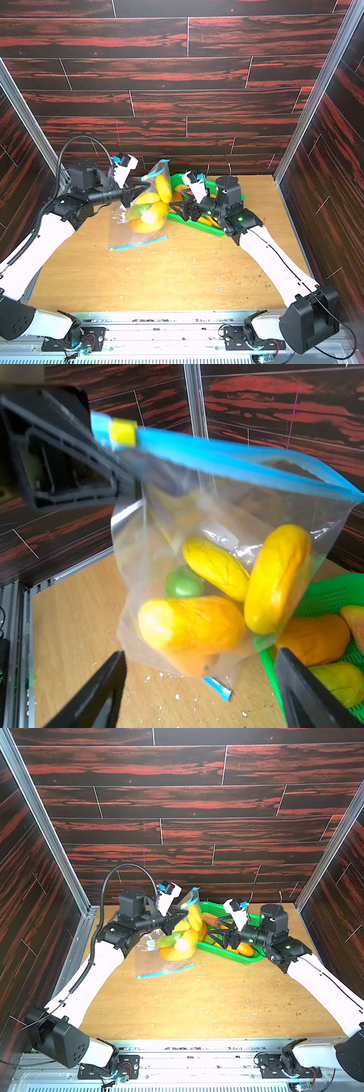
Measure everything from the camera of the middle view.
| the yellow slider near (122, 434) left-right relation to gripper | left |
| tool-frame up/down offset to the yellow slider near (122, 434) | 8.9 centimeters up |
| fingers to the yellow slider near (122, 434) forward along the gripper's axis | 6.4 centimeters |
